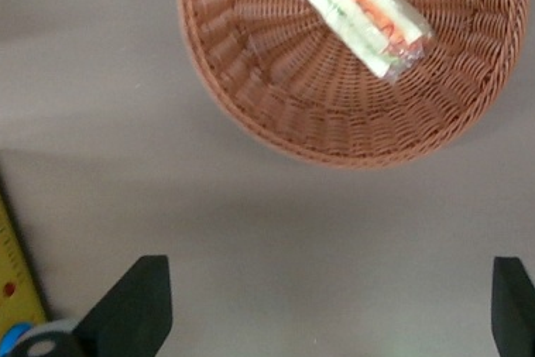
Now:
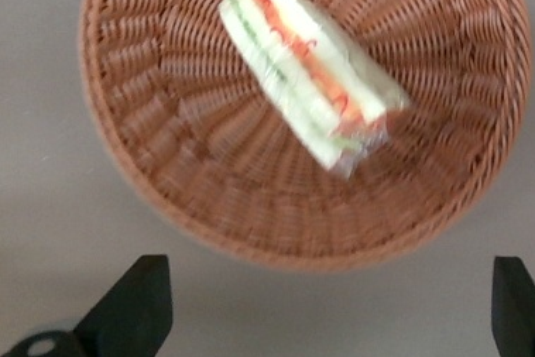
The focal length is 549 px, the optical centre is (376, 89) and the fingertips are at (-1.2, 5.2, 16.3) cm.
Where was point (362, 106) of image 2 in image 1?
[404, 32]
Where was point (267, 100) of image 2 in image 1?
[325, 33]
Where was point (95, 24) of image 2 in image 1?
out of view
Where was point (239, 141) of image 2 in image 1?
[294, 70]
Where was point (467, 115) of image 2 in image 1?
[478, 45]
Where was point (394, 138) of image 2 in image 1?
[420, 66]
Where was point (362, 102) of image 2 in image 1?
[404, 29]
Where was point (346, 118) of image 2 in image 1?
[392, 41]
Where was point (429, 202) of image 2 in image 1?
[448, 114]
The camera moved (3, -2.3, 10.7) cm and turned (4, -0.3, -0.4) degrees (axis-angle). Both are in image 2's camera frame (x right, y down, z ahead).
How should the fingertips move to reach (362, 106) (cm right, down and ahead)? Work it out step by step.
Same point in image 1: (404, 32)
Lens distortion: small
With the camera's turn undone = (404, 32) rotated by (-4, 0.3, 0.4) degrees = (407, 71)
Disparity in x = 407 − 362 = 45 px
Pixels from centre = 407 − 376 = 31 px
Depth = (focal length × move right − pixels from centre × move ahead) / disparity = (549 × 3 − 31 × 10.7) / 45 = (1647 − 331.7) / 45 = 1315.3 / 45 = 29.2 cm
Right of the camera = (x − centre x) × depth / focal length = (362 − 376) × 29.2 / 549 = -0.7 cm
Down from the camera = (y − centre y) × depth / focal length = (106 − 89) × 29.2 / 549 = 0.9 cm
From the fingertips = (right, down, depth) − fingertips = (-0.7, 0.9, 29.2) − (-1.2, 5.2, 16.3) = (0.5, -4.3, 12.9) cm
Between the fingers? no
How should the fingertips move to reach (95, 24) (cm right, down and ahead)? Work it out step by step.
Same point in image 1: out of view, so can't triangulate
Depth ≈ 34.4 cm
Right of the camera ≈ -17.8 cm
Down from the camera ≈ -4.1 cm
From the fingertips = (right, down, depth) − fingertips = (-17.8, -4.1, 34.4) − (-1.2, 5.2, 16.3) = (-16.6, -9.3, 18.1) cm
Between the fingers? no
